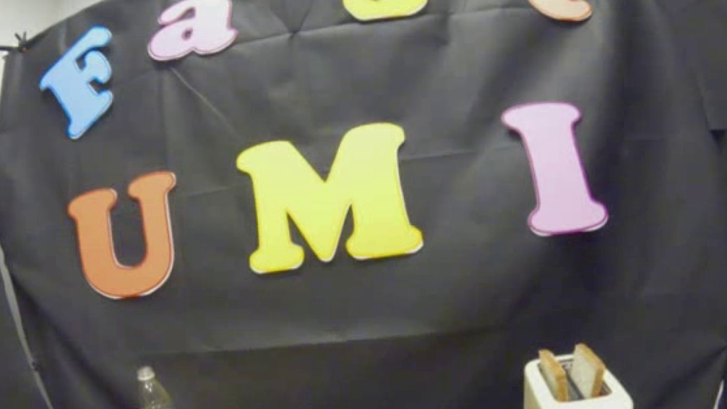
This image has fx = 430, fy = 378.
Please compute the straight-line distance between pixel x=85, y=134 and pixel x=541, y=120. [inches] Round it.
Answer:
43 inches
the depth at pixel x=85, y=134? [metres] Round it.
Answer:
0.94 metres
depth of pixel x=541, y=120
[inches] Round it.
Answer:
33 inches
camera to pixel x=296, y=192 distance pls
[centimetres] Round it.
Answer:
89 centimetres
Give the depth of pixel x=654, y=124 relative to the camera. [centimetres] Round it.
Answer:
80 centimetres
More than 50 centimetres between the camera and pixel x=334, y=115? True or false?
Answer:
true
